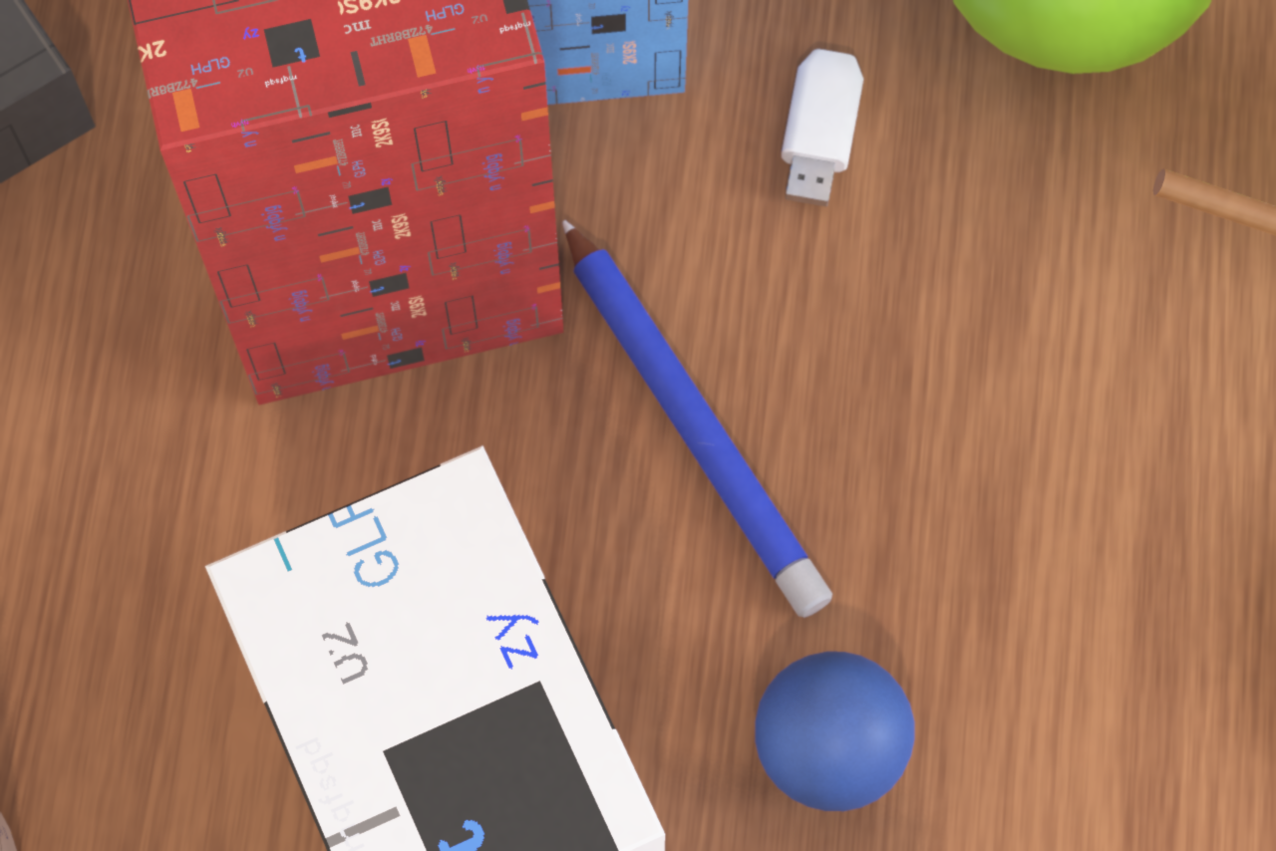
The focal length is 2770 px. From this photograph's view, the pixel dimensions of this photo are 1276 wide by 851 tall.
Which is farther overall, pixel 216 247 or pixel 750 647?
pixel 750 647

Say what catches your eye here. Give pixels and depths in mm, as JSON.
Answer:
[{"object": "box", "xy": [359, 177], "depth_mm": 640}, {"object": "ball", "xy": [834, 730], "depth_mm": 688}]

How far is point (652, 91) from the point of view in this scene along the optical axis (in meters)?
0.786

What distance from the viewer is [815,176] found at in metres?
0.774

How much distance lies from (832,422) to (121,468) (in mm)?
194

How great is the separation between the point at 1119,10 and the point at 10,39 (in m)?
0.299

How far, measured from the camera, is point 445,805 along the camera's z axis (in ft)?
1.868

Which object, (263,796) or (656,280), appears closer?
(263,796)

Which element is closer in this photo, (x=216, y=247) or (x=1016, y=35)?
(x=216, y=247)

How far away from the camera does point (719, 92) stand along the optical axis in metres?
0.790

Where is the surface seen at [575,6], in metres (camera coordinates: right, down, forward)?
(-0.016, -0.111, 0.734)

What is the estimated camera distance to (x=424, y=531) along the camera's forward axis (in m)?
0.589

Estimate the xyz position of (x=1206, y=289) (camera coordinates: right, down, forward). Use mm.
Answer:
(158, -38, 770)

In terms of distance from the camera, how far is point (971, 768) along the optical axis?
0.726 metres

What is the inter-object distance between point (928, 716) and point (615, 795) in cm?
18.0

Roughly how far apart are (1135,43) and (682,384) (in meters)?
0.153

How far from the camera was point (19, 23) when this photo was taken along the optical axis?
755 millimetres

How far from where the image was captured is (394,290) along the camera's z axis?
0.707 metres
